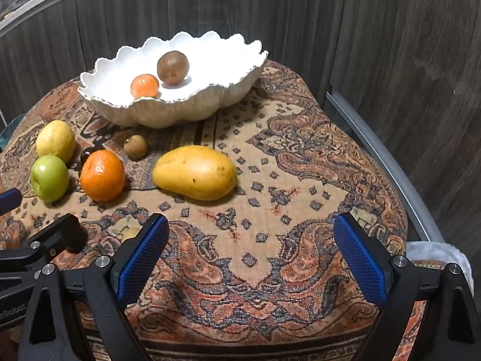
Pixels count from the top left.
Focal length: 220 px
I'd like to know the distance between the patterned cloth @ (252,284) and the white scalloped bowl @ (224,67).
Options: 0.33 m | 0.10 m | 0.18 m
0.33 m
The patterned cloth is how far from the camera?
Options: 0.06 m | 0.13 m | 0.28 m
0.13 m
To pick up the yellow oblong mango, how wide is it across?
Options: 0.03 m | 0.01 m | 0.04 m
0.04 m
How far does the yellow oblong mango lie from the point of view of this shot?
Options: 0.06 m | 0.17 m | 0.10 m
0.17 m
